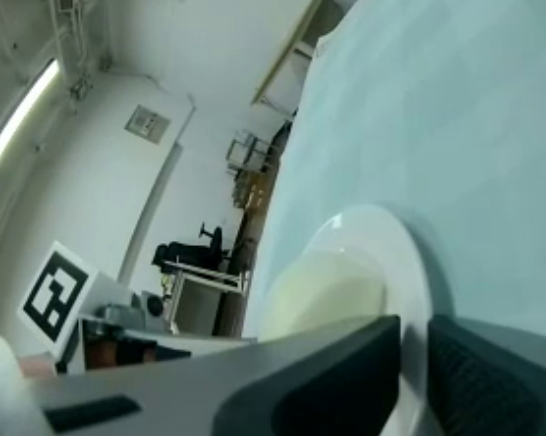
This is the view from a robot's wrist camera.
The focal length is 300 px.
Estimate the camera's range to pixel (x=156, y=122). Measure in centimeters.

~452.5 centimeters

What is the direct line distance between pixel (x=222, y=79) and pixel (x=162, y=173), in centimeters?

~155.6 centimeters

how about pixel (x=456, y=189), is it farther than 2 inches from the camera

yep

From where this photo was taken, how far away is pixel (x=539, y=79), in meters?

~0.078 meters

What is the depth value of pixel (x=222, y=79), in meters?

~4.066 meters

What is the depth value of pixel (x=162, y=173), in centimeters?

~446.6 centimeters

